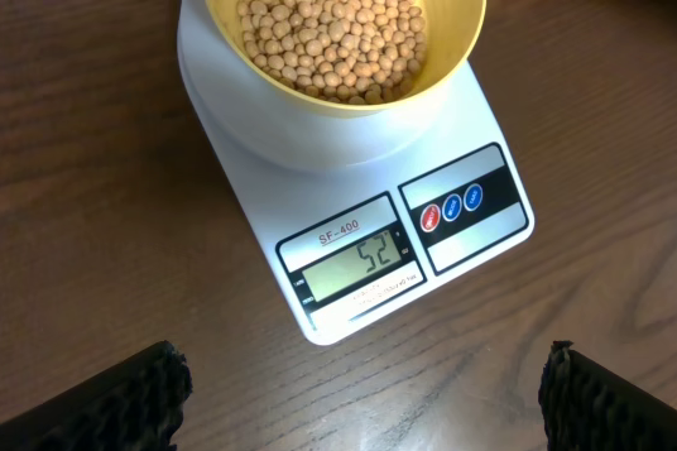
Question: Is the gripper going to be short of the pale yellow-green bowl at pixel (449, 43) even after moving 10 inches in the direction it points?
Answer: no

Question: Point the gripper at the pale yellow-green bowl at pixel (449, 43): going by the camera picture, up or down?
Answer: up

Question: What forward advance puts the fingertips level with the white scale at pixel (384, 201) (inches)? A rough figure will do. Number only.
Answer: 5

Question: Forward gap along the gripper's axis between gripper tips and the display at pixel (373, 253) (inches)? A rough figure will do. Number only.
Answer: 5

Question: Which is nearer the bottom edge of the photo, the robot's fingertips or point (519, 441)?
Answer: point (519, 441)

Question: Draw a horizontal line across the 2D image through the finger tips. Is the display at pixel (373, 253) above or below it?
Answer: above

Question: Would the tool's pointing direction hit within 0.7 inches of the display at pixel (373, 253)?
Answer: no

